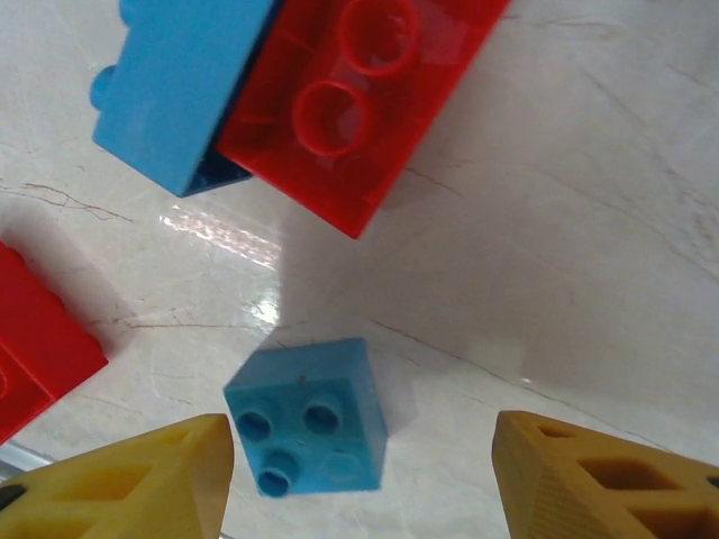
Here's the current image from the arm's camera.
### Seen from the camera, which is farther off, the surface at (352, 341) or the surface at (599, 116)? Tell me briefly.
Probably the surface at (352, 341).

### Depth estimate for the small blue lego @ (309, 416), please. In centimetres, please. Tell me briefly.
It's about 9.9 cm away.

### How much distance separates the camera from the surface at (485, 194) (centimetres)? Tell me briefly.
Estimated at 9.8 cm.

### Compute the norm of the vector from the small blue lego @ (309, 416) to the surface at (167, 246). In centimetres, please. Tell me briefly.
I get 5.8 cm.

